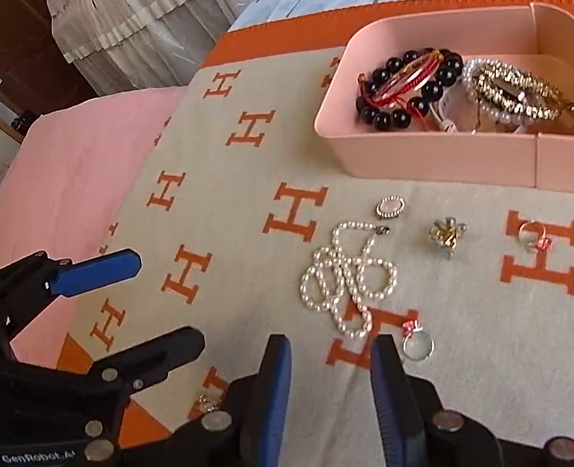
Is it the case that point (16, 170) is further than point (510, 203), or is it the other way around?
point (16, 170)

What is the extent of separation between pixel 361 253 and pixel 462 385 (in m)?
0.102

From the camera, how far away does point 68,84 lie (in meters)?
2.829

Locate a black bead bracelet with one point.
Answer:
(412, 91)

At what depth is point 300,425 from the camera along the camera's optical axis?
0.213m

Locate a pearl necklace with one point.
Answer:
(348, 280)

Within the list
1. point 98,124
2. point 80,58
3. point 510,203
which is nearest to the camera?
point 510,203

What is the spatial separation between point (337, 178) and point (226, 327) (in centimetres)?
13.5

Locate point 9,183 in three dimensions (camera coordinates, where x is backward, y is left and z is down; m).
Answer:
(-1.443, 1.269, -0.230)

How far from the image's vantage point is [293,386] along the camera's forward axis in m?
0.228

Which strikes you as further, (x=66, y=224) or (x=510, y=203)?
(x=66, y=224)

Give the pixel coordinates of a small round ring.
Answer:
(391, 206)

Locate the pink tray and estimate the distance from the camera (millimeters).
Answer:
(431, 158), 219 millimeters

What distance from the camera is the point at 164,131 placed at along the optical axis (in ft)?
1.525

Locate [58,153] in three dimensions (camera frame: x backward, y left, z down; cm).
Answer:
(-112.8, 76.6, -26.5)

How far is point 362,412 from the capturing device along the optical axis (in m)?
0.198

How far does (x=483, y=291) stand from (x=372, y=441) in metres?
0.103

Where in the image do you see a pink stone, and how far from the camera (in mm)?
[418,344], 199 mm

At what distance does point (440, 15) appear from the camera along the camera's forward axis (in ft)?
0.813

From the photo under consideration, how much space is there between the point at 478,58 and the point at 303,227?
0.641 feet

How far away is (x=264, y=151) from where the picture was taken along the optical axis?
1.123 ft

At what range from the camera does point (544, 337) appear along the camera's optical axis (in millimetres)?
164
